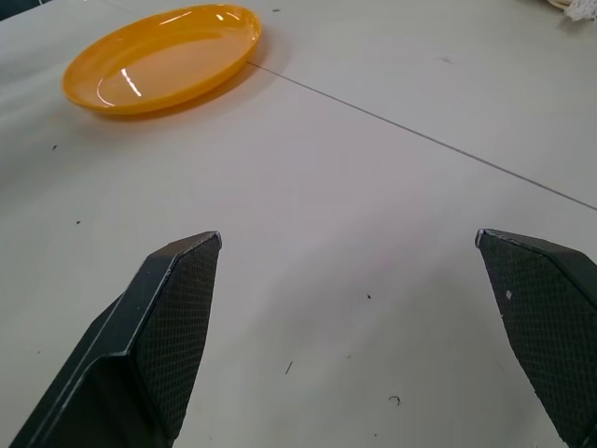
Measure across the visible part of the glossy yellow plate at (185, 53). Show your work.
True size ~ 19.3 cm
Edge pixels: (63, 91), (260, 30)
Size in pixels = sqrt((260 - 63)**2 + (91 - 30)**2) = 206 px
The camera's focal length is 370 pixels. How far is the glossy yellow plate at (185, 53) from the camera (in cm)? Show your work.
Depth = focal length * true size / size in pixels = 370 * 19.3 / 206 = 34.7 cm
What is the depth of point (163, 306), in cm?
6.6
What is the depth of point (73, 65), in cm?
36.9
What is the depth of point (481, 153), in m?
0.22
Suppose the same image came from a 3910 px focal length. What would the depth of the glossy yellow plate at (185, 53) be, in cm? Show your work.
Depth = focal length * true size / size in pixels = 3910 * 19.3 / 206 = 366.3 cm
